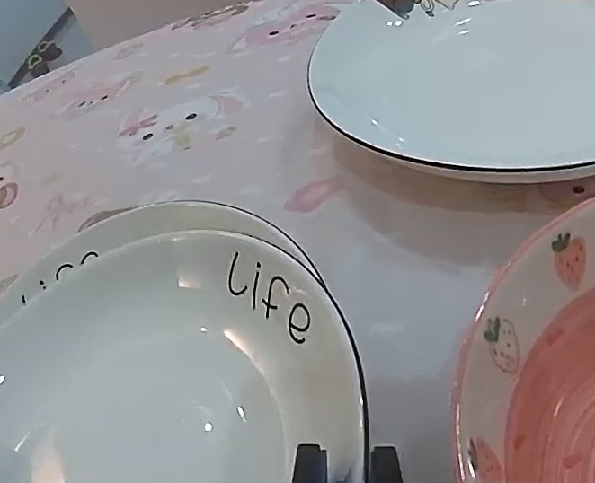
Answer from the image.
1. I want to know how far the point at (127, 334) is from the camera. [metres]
0.200
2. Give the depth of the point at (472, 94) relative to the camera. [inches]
10.1
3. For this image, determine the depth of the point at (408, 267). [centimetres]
20.4
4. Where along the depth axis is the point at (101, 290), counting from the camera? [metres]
0.207
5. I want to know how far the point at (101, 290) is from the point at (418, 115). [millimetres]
166
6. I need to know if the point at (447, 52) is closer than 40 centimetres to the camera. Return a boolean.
True
